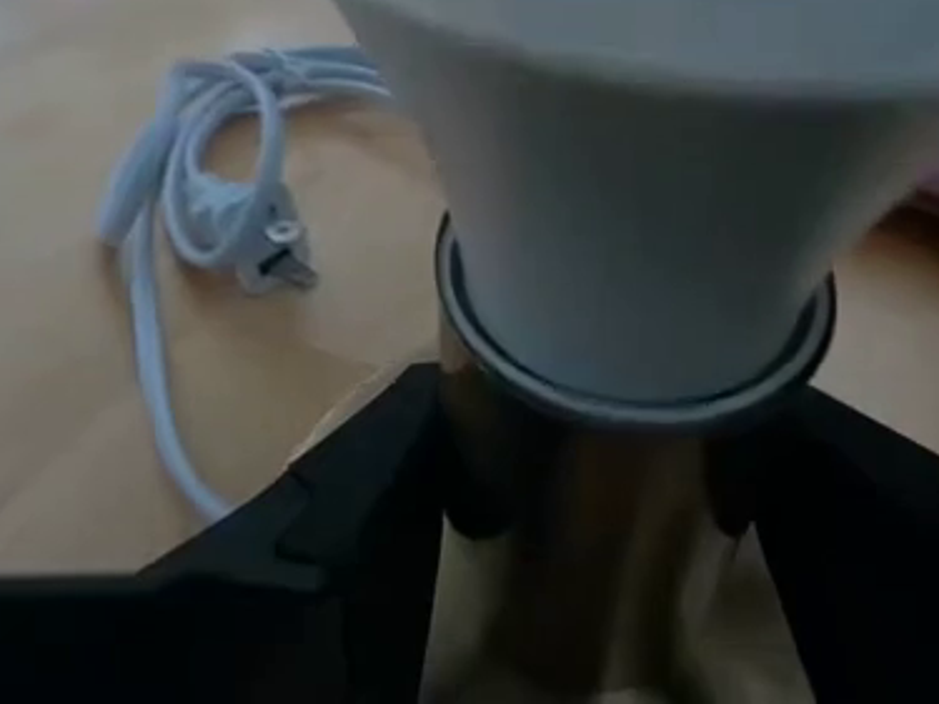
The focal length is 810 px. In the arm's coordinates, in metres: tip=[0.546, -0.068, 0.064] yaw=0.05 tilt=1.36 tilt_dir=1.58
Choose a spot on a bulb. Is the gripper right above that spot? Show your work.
Bulb: pixel (719, 78)
Going straight down, the gripper lands at: (522, 637)
Gap right in the image: about -0.010 m (as if seen from straight overhead; perspective puts the point's pixel right of the landing spot)
Gap up in the image: about -0.040 m (as if seen from straight overhead; perspective puts the point's pixel above the landing spot)
Image right, in the arm's axes = (cos(yaw), sin(yaw)) = (cos(0.05), sin(0.05)) = (0.999, 0.050)
Image up, in the arm's axes = (-sin(yaw), cos(yaw)) = (-0.050, 0.999)
Move = gap right * image right + gap up * image up = -0.010 * (0.999, 0.050) + (-0.040) * (-0.050, 0.999) = (-0.008, -0.040) m
New position = tip + move = (0.546, -0.068) + (-0.008, -0.040) = (0.538, -0.108) m
Distance to move = sqrt((-0.008)^2 + (-0.040)^2) = 0.041 m
Lined up (within 0.02 m)? 0.041 >= 0.02, so no
